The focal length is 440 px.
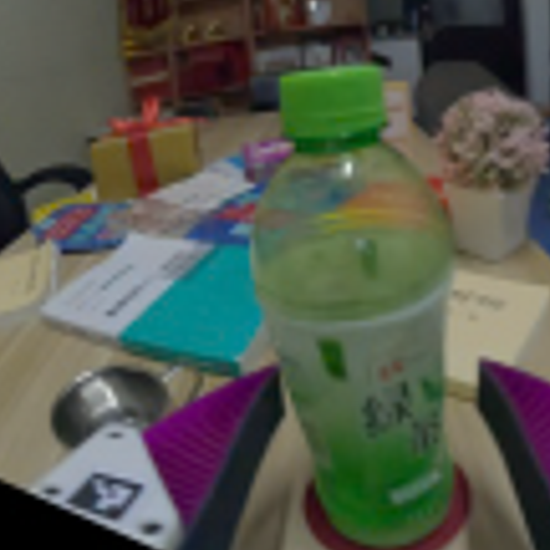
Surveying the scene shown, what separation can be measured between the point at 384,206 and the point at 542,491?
81 millimetres

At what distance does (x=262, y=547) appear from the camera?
0.671ft

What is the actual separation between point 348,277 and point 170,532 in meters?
0.073

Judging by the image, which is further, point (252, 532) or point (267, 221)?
point (252, 532)

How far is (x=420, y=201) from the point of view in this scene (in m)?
0.111

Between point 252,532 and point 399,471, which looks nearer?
point 399,471

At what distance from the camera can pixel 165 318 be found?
0.397 meters

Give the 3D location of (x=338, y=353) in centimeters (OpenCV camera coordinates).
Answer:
(1.6, 2.2, 11.9)

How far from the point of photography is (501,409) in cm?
11.5

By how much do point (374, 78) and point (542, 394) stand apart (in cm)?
10.3

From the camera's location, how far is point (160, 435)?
0.369ft

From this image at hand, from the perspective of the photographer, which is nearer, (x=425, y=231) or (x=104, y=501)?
(x=104, y=501)

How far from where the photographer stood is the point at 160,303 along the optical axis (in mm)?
422

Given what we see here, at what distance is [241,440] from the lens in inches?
4.54

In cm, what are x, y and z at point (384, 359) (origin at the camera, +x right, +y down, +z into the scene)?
(2.9, 2.4, 11.8)

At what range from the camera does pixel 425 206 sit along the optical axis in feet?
0.364

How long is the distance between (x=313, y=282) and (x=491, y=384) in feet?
0.220
